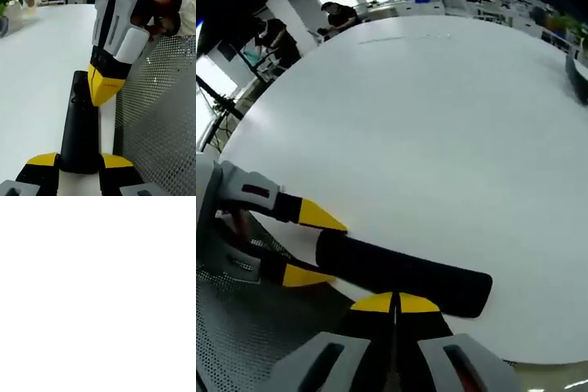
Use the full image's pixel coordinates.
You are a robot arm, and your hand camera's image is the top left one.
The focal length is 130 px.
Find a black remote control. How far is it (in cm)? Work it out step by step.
Location: (77, 124)
Edge pixels: (66, 121), (98, 123)
Span in the image = √((98 − 66)² + (123 − 121)²) = 32 px
True span ≈ 3.7 cm
Distance = focal length × true span / span in the image = 130 × 3.7 / 32 = 15.0 cm
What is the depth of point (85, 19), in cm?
54.2
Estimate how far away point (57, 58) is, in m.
0.271
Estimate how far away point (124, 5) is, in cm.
8.3
